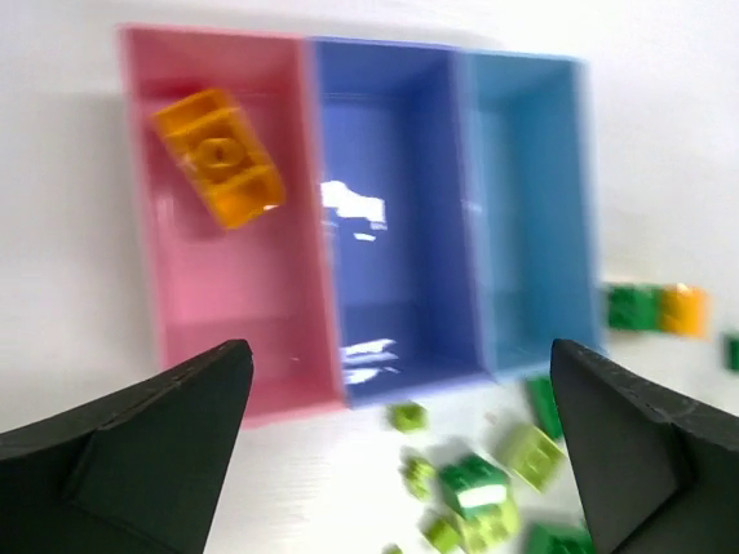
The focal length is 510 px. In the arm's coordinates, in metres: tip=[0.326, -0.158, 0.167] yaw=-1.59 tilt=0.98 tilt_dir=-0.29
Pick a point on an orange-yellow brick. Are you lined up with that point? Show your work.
Orange-yellow brick: at (685, 304)
Spot straight below the gripper: (335, 338)
Error right in the picture ≈ 0.224 m
Error up in the picture ≈ 0.016 m
Picture right, in the arm's axes = (cos(yaw), sin(yaw)) = (cos(-1.59), sin(-1.59)) = (-0.019, -1.000)
Picture up, in the arm's axes = (-sin(yaw), cos(yaw)) = (1.000, -0.019)
Move = error right × picture right + error up × picture up = 0.224 × (-0.019, -1.000) + 0.016 × (1.000, -0.019) = (0.012, -0.224) m
Goal = tip + move = (0.326, -0.158) + (0.012, -0.224) = (0.338, -0.382) m
Length of the move = √(0.012² + (-0.224)²) = 0.224 m
Lined up (within 0.02 m)? 0.224 ≥ 0.02, so no
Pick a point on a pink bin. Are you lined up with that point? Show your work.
Pink bin: at (251, 282)
Spot straight below the gripper: (335, 338)
Error right in the picture ≈ -0.033 m
Error up in the picture ≈ 0.029 m
Picture right, in the arm's axes = (cos(yaw), sin(yaw)) = (cos(-1.59), sin(-1.59)) = (-0.019, -1.000)
Picture up, in the arm's axes = (-sin(yaw), cos(yaw)) = (1.000, -0.019)
Move = error right × picture right + error up × picture up = -0.033 × (-0.019, -1.000) + 0.029 × (1.000, -0.019) = (0.030, 0.032) m
Goal = tip + move = (0.326, -0.158) + (0.030, 0.032) = (0.356, -0.126) m
Length of the move = √(0.030² + 0.032²) = 0.044 m
Lined up (within 0.02 m)? 0.044 ≥ 0.02, so no
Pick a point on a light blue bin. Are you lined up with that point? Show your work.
Light blue bin: at (532, 216)
Spot straight below the gripper: (335, 338)
Error right in the picture ≈ 0.140 m
Error up in the picture ≈ 0.074 m
Picture right, in the arm's axes = (cos(yaw), sin(yaw)) = (cos(-1.59), sin(-1.59)) = (-0.019, -1.000)
Picture up, in the arm's axes = (-sin(yaw), cos(yaw)) = (1.000, -0.019)
Move = error right × picture right + error up × picture up = 0.140 × (-0.019, -1.000) + 0.074 × (1.000, -0.019) = (0.071, -0.141) m
Goal = tip + move = (0.326, -0.158) + (0.071, -0.141) = (0.397, -0.299) m
Length of the move = √(0.071² + (-0.141)²) = 0.158 m
Lined up (within 0.02 m)? 0.158 ≥ 0.02, so no
